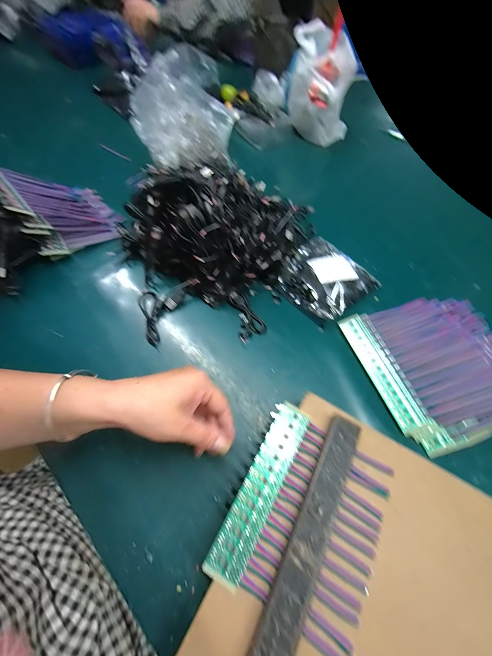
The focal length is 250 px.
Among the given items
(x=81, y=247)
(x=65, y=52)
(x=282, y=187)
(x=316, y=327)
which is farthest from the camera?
(x=65, y=52)

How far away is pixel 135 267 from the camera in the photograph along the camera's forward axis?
0.424 meters

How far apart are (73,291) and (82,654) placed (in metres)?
0.389

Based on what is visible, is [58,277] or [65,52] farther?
[65,52]

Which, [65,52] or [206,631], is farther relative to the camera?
[65,52]

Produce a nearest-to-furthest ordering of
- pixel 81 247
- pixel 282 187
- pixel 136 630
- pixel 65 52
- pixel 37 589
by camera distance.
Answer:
pixel 37 589 → pixel 136 630 → pixel 81 247 → pixel 282 187 → pixel 65 52

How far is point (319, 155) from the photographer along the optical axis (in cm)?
67.8

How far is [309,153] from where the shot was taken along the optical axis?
0.674 meters

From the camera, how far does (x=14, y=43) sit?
0.866m

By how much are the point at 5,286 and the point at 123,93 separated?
0.696 metres

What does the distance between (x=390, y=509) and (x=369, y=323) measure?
22.7 centimetres

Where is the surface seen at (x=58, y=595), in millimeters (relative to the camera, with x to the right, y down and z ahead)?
(-149, 213, 203)

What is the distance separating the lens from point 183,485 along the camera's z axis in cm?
27.8

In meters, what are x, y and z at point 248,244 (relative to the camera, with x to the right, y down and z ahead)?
(0.003, -0.124, 0.378)

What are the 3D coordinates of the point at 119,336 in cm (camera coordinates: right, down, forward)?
(-18.1, 1.2, 36.5)

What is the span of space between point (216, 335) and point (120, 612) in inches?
11.26

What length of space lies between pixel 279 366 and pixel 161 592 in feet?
0.847

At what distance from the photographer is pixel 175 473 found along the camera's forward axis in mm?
282

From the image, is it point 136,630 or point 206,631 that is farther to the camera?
point 136,630

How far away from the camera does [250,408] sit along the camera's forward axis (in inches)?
12.84

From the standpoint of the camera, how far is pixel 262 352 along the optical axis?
36.4 centimetres

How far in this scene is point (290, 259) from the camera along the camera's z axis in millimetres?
428

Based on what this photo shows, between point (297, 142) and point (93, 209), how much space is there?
0.517m
